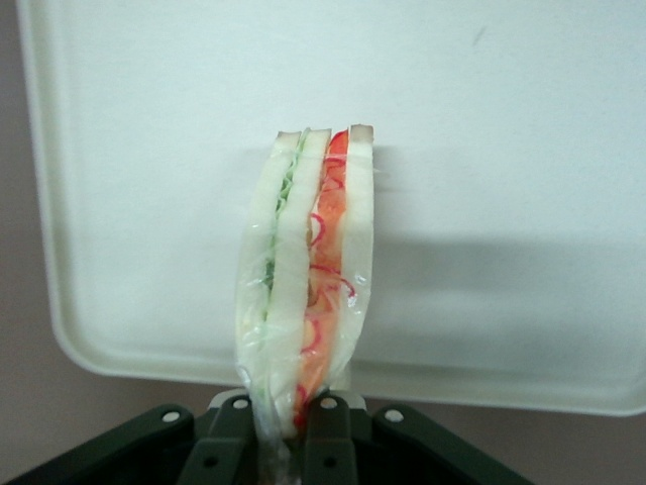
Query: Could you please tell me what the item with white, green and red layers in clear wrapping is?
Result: A wrapped sandwich
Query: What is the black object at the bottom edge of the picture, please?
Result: A robot gripper
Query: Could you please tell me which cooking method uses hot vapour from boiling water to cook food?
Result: Steaming
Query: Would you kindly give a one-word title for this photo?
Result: Gripped
Query: Looking at this photo, would you say pixel column 93, row 138 is nearer to the camera than the sandwich at column 308, row 273? Yes or no?
Result: no
Query: Guess how far pixel column 232, row 164 is from the lens.
Result: 22.5cm
Query: Which is further into the scene, pixel column 388, row 342 or pixel column 351, row 191?
Result: pixel column 388, row 342
Query: Is pixel column 385, row 447 more remote from the camera than pixel column 49, row 402? Yes or no?
Result: no
